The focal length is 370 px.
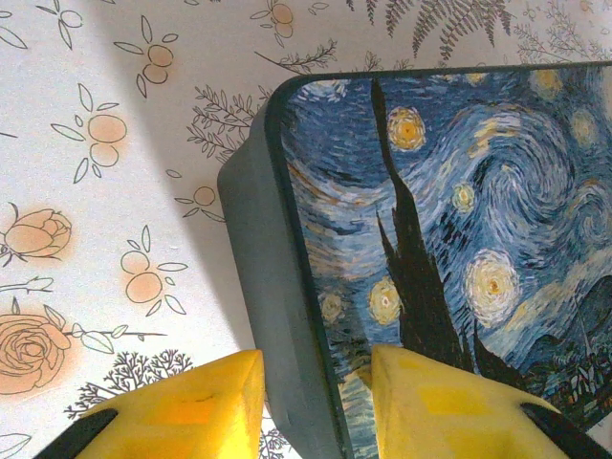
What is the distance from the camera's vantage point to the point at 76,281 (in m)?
0.132

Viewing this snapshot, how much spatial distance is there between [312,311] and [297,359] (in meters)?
0.022

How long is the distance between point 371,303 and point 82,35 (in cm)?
14.3

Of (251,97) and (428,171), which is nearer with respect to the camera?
(428,171)

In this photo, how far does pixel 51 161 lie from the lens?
131 millimetres

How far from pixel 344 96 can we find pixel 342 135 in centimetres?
1.0

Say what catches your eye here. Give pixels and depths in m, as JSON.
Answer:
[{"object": "tin", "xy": [449, 220], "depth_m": 0.107}]

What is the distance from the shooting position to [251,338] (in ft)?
0.513

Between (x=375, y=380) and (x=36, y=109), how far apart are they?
0.143 m

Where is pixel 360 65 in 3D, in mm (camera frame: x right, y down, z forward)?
(26, -84, 190)

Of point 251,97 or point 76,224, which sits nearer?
point 76,224

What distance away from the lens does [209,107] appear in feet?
0.512

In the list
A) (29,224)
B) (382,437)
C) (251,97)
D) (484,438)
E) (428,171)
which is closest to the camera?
(484,438)

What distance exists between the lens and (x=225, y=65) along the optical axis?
0.160m

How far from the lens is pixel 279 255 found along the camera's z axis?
9.7cm

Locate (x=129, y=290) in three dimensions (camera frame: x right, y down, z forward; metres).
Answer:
(-0.067, 0.022, 0.138)

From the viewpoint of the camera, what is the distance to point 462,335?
0.348 feet

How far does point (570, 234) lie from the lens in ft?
0.423
